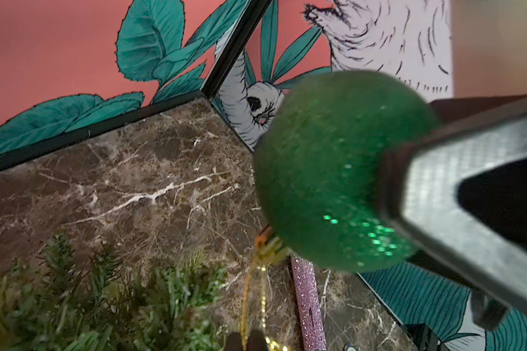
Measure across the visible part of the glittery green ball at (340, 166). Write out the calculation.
Physical size ≈ 5.0 cm
Edges: (323, 266), (357, 71)
Apparent size = √((357 − 323)² + (266 − 71)²) = 198 px
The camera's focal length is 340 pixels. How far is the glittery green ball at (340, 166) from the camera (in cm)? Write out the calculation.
Distance = focal length × physical size ÷ apparent size = 340 × 5.0 ÷ 198 = 8.6 cm
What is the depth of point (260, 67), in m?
0.800
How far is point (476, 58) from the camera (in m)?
0.133
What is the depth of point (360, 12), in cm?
63.6
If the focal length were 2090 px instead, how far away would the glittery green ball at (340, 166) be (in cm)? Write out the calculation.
Distance = focal length × physical size ÷ apparent size = 2090 × 5.0 ÷ 198 = 52.8 cm
